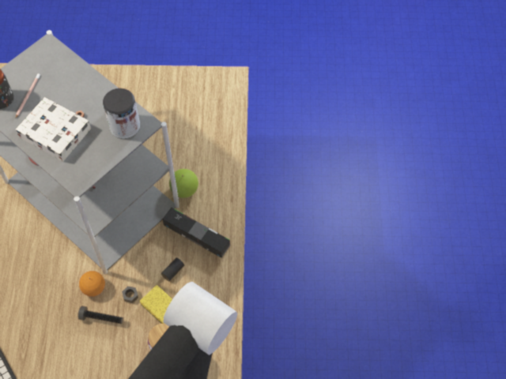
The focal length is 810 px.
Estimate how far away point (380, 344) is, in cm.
276.0
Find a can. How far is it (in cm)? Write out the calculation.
Pixel: (121, 113)
Edge pixels: (116, 88), (126, 138)
Size in pixels = √((126 - 116)² + (138 - 88)²) = 51 px
Physical size ≈ 12.3 cm
Depth = focal length · physical size / size in pixels = 810 · 12.3 / 51 = 195.4 cm
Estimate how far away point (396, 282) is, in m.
2.873
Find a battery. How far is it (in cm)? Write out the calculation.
Pixel: (172, 269)
Edge pixels: (164, 277), (181, 260)
Size in pixels = √((181 - 164)² + (277 - 260)²) = 24 px
Physical size ≈ 6.5 cm
Depth = focal length · physical size / size in pixels = 810 · 6.5 / 24 = 219.4 cm
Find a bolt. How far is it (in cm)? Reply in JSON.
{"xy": [98, 316], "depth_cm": 213.2}
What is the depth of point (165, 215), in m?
2.263
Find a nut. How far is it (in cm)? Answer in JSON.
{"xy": [126, 291], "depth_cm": 218.1}
